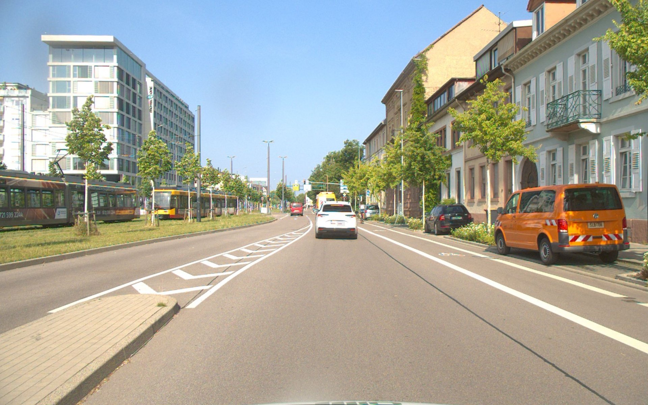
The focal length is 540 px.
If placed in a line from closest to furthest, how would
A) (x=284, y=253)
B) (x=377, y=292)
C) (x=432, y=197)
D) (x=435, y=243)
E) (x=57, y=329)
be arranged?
(x=57, y=329)
(x=377, y=292)
(x=284, y=253)
(x=435, y=243)
(x=432, y=197)

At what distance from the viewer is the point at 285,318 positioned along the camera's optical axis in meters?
7.43

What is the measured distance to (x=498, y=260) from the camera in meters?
16.5

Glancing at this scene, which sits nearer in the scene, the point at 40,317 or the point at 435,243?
the point at 40,317

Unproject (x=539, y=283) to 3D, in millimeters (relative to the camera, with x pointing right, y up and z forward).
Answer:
(4733, -1809, 12270)

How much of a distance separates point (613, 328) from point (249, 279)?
6.93 meters

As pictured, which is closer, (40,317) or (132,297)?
(40,317)

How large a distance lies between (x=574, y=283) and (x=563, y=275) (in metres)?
1.61

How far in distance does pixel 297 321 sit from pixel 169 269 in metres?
6.50

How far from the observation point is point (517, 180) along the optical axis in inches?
1134

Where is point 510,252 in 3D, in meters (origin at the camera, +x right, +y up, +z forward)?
(5.59, -1.58, 16.81)

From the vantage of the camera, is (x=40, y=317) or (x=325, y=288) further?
(x=325, y=288)

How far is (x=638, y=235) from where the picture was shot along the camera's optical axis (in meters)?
18.3

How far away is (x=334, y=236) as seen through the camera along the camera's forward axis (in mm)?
22849

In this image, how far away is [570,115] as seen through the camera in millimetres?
22909

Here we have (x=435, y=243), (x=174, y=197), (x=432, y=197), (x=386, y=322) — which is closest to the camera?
(x=386, y=322)

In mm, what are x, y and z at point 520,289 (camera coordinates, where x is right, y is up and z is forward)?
(3693, -1657, 10517)

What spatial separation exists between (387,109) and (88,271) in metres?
62.7

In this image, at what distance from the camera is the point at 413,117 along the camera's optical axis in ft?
172

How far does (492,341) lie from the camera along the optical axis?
6279 mm

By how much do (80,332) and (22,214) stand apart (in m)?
30.5

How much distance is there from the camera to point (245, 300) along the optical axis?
8.96m

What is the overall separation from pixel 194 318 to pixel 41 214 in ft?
104
